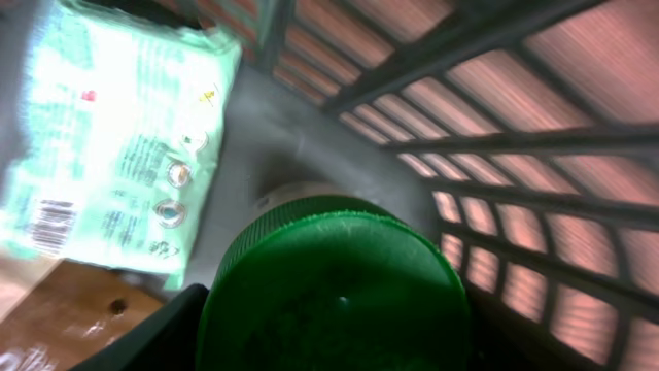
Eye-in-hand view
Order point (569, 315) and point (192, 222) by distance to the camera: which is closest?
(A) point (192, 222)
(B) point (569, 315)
(B) point (569, 315)
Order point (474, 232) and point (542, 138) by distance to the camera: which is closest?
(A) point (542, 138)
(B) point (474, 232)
(A) point (542, 138)
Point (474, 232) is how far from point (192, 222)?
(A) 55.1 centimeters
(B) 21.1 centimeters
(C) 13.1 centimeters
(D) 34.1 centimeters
(C) 13.1 centimeters
